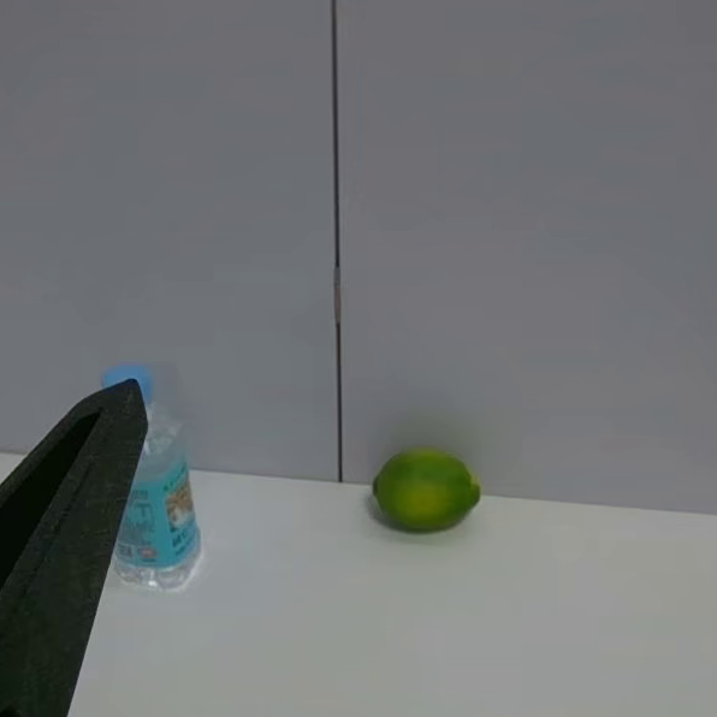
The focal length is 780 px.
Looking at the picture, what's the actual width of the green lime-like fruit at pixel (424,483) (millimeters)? 72 mm or so.
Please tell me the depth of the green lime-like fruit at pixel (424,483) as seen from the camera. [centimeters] The green lime-like fruit at pixel (424,483) sits about 60.9 cm away.
